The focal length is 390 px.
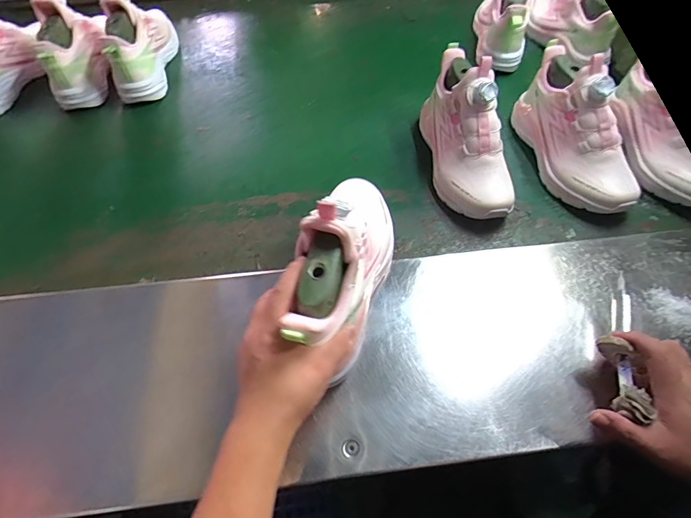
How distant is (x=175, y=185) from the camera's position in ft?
2.058

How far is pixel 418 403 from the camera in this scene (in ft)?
1.323

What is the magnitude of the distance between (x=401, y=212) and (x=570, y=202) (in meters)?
0.249

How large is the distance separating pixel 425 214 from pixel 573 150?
233mm

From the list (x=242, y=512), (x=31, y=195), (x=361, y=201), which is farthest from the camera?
(x=31, y=195)

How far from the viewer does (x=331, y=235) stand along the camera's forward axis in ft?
1.189

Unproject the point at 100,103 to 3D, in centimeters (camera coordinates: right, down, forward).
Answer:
(-45.6, -29.0, 73.3)

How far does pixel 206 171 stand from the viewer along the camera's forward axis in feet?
2.116

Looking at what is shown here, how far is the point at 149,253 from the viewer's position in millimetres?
538

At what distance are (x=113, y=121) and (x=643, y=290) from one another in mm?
865

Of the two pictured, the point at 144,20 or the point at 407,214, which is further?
the point at 144,20

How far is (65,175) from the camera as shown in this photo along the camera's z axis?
2.080ft

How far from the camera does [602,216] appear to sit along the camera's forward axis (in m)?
0.567

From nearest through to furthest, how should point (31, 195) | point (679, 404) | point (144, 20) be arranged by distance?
point (679, 404) → point (31, 195) → point (144, 20)

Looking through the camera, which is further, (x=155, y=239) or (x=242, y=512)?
(x=155, y=239)

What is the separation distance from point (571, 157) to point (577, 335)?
10.85 inches

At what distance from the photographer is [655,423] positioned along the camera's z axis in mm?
373

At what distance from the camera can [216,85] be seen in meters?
0.769

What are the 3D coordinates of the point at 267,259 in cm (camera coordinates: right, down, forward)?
(-10.7, 0.0, 53.6)

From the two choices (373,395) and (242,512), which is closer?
(242,512)

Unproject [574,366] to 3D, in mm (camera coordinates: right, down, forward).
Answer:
(250, 117, 429)

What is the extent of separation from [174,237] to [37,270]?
0.181 m

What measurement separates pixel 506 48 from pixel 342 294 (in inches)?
25.62
